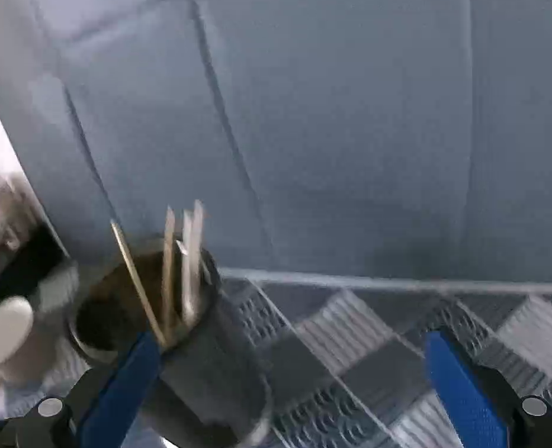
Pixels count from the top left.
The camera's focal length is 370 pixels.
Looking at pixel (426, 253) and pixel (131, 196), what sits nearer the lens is pixel (426, 253).
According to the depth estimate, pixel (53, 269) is 534 millimetres from the camera.
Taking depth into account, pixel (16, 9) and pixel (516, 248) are 608 millimetres apart.
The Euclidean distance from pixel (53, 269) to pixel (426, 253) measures 566 millimetres.
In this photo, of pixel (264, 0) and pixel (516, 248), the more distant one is pixel (516, 248).
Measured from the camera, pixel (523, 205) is 272 millimetres away.
